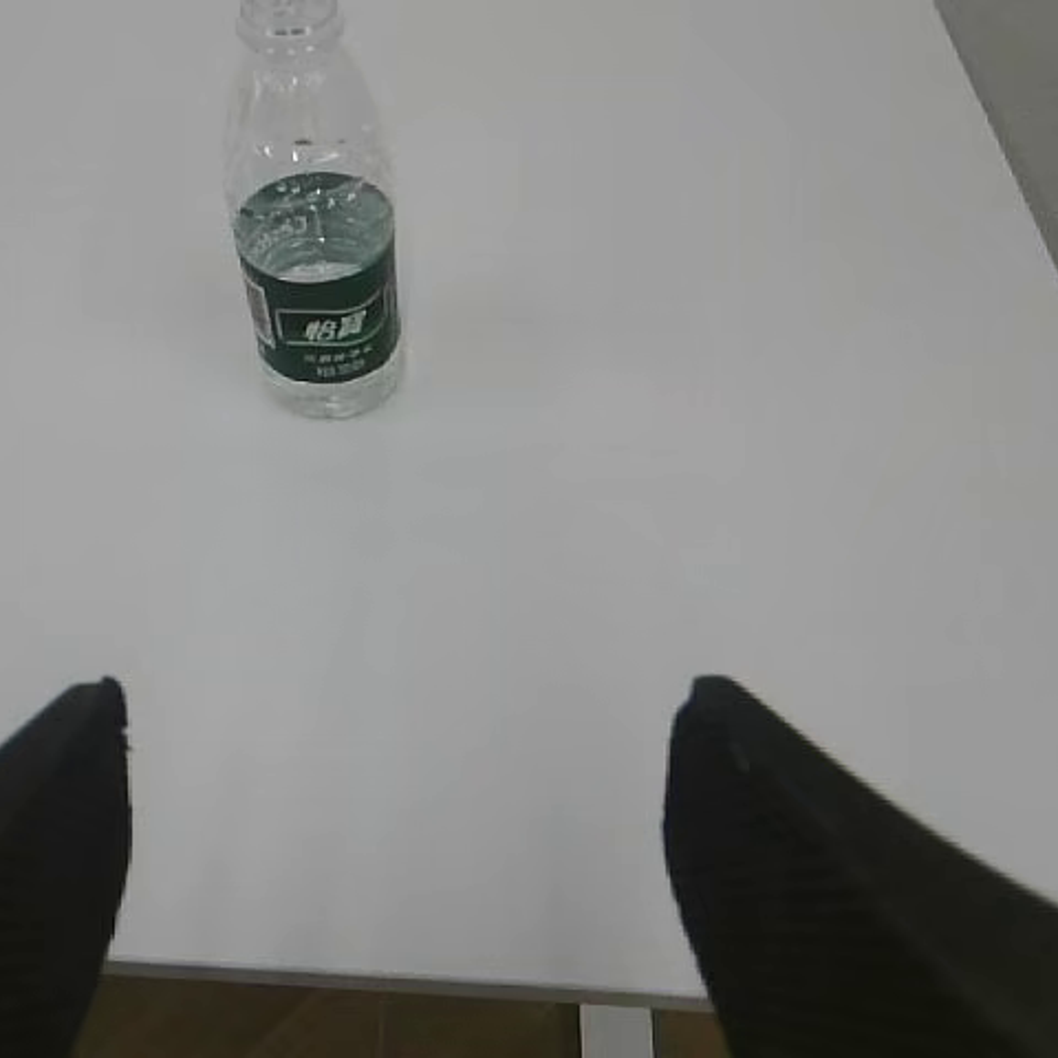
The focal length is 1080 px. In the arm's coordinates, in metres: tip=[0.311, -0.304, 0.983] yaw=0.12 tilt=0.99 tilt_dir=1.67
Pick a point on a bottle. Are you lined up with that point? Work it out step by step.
Bottle: at (314, 221)
Spot straight below the gripper: (347, 1003)
Error right in the image ≈ -0.016 m
Error up in the image ≈ 0.232 m
Image right, in the arm's axes = (cos(yaw), sin(yaw)) = (cos(0.12), sin(0.12)) = (0.993, 0.120)
Image up, in the arm's axes = (-sin(yaw), cos(yaw)) = (-0.120, 0.993)
Move = error right × image right + error up × image up = -0.016 × (0.993, 0.120) + 0.232 × (-0.120, 0.993) = (-0.044, 0.228) m
Goal = tip + move = (0.311, -0.304) + (-0.044, 0.228) = (0.267, -0.076) m
Length of the move = √((-0.044)² + 0.228²) = 0.232 m
Lined up (within 0.02 m)? 0.232 ≥ 0.02, so no
